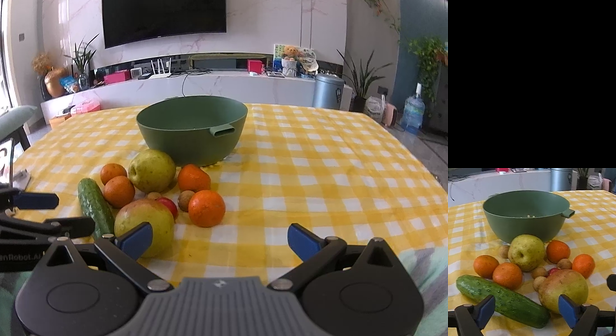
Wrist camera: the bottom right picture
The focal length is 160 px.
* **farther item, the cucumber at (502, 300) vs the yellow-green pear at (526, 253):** The yellow-green pear
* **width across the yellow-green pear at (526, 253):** 6.1 centimetres
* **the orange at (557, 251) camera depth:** 28.4 centimetres
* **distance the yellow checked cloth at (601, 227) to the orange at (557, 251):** 22.1 centimetres
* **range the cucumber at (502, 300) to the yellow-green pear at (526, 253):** 8.6 centimetres
